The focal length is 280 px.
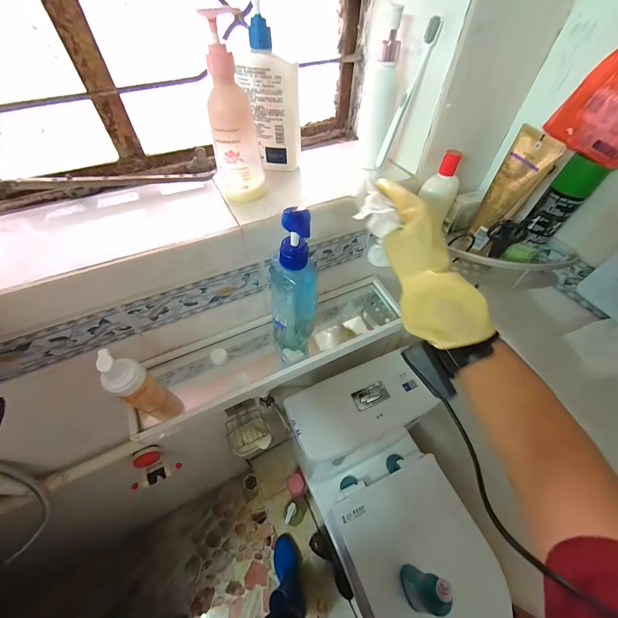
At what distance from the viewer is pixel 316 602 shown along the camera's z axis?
0.96m

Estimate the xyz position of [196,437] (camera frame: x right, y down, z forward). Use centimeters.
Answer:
(-54.8, 62.6, 135.3)

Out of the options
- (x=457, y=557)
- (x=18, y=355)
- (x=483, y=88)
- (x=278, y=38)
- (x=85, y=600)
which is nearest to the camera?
(x=18, y=355)

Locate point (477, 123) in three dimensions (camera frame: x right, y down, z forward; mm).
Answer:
(266, -292, 439)

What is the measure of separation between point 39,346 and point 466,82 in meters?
0.66

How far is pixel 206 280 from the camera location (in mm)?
404

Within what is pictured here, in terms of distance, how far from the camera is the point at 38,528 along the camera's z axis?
536 millimetres

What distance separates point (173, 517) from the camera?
1.25 metres

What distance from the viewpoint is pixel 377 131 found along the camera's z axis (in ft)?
1.43

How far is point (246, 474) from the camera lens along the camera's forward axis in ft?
4.49

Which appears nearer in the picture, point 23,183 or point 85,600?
point 23,183

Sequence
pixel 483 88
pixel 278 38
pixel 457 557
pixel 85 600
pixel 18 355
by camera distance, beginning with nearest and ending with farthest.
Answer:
pixel 18 355 < pixel 483 88 < pixel 278 38 < pixel 457 557 < pixel 85 600

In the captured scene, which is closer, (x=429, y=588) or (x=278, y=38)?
(x=278, y=38)

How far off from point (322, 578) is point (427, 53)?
4.881 ft

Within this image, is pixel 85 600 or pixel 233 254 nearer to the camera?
pixel 233 254

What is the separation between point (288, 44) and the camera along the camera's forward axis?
45.5 centimetres

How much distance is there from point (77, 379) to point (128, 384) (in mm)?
366

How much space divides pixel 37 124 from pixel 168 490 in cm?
144.2

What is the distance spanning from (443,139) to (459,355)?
0.33 metres

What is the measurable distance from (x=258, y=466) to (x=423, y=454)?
794 mm

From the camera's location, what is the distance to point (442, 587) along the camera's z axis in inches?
21.27

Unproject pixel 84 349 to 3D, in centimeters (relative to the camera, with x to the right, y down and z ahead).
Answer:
(-31.5, 5.7, 39.1)

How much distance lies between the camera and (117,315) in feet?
1.25
